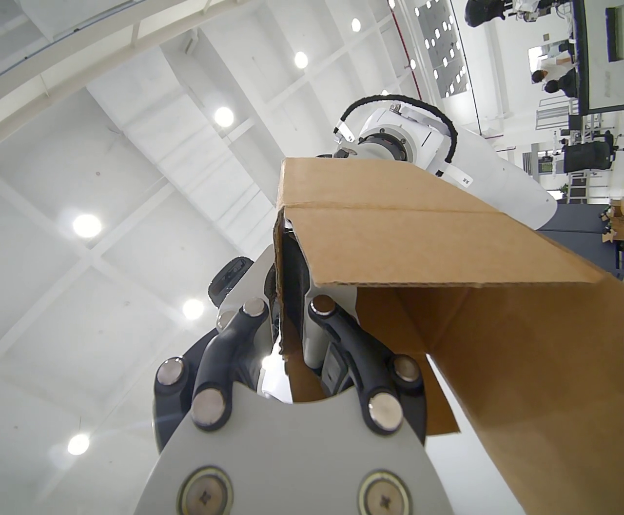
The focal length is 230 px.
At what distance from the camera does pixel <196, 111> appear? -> approximately 332.1 centimeters
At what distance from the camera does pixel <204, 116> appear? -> approximately 338.0 centimeters
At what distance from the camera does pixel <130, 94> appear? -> approximately 285.8 centimeters
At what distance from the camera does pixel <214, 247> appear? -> approximately 374.2 centimeters
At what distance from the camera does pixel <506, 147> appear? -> approximately 650.8 centimeters
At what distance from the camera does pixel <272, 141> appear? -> approximately 415.8 centimeters
